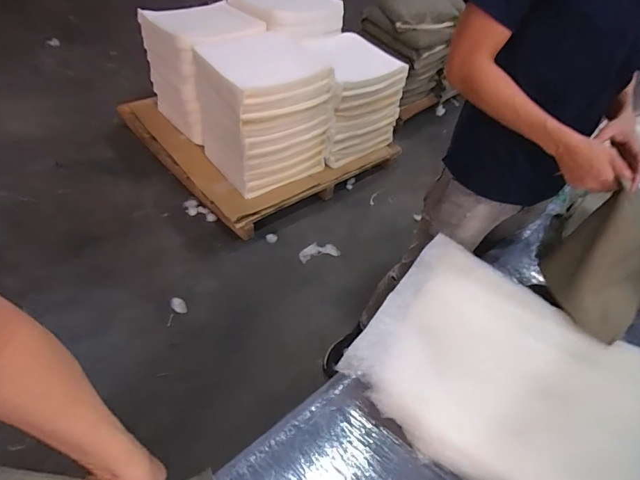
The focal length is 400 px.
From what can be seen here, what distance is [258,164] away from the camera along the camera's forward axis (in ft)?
5.741

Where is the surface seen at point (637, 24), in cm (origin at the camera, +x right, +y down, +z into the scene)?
(55.2, -37.4, 67.4)

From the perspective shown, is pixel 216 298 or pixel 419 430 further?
pixel 216 298

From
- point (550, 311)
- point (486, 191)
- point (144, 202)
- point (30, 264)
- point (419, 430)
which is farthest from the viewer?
point (144, 202)

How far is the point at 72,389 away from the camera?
45.2 centimetres

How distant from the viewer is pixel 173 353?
1.446 meters

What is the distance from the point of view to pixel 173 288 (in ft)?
5.386

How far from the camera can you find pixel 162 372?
4.530ft

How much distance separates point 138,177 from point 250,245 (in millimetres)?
682

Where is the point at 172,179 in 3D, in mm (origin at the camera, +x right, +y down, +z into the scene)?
(-721, -299, 1991)

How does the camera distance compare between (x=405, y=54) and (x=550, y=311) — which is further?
(x=405, y=54)

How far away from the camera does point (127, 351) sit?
1423mm

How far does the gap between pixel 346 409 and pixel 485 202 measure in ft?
1.809

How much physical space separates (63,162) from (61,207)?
1.057 feet

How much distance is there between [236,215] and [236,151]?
0.330 m

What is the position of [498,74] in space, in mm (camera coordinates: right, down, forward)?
(339, -313, 746)

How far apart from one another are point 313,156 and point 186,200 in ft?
2.090

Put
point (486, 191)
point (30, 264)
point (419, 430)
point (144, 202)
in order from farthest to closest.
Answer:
point (144, 202), point (30, 264), point (486, 191), point (419, 430)

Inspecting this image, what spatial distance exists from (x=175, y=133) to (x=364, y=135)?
983mm

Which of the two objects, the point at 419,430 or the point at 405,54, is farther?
the point at 405,54

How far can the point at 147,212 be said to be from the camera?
189.2cm

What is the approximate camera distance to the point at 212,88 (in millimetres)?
1781

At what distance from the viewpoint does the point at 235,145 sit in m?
1.860
